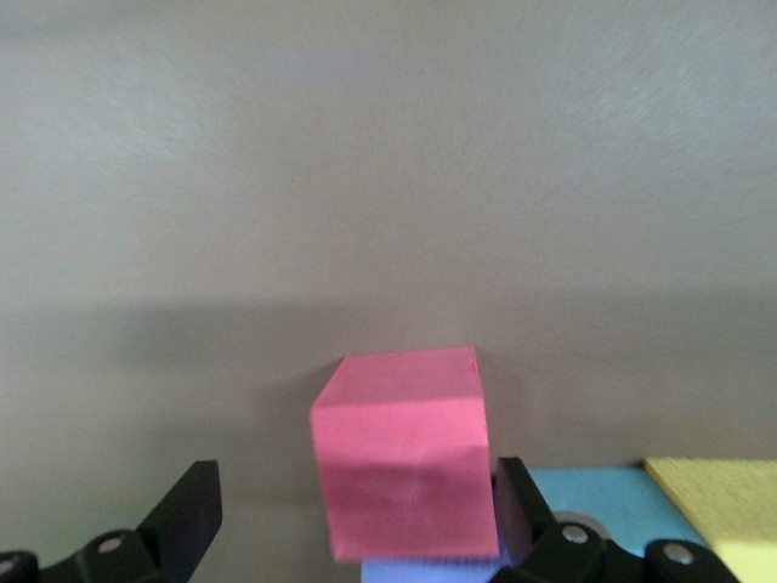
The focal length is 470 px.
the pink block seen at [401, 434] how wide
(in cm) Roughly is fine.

That'd be about 6 cm.

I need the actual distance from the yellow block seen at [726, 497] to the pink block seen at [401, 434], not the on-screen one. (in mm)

Roughly 134 mm.

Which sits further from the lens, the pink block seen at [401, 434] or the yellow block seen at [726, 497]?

That would be the yellow block.

